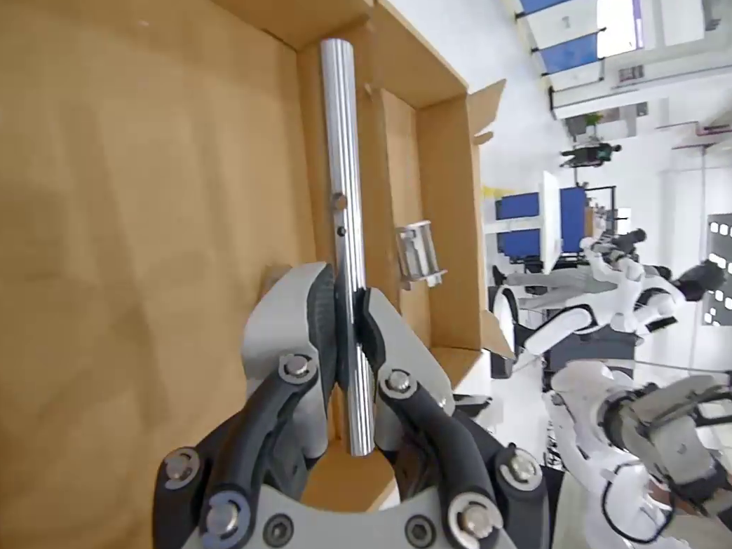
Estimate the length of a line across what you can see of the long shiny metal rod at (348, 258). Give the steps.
Physical size: about 15.9 cm
Endpoints: (335, 37), (360, 456)
Size in the image = sqrt((360 - 335)^2 + (456 - 37)^2) = 420 px
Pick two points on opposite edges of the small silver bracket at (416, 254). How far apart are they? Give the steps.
Physical size: about 5.8 cm
Endpoints: (408, 224), (425, 282)
Size in the image = sqrt((425 - 408)^2 + (282 - 224)^2) = 60 px
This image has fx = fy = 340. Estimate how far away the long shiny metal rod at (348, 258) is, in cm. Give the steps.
Depth = focal length * physical size / size in the image = 340 * 15.9 / 420 = 12.9 cm
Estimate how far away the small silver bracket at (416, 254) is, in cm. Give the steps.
Depth = focal length * physical size / size in the image = 340 * 5.8 / 60 = 32.9 cm
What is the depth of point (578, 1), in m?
3.318
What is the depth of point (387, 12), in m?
0.222
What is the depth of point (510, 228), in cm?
201.6
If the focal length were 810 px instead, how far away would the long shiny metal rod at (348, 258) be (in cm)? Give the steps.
Depth = focal length * physical size / size in the image = 810 * 15.9 / 420 = 30.7 cm
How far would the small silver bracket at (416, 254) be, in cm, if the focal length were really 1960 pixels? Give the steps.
Depth = focal length * physical size / size in the image = 1960 * 5.8 / 60 = 189.5 cm
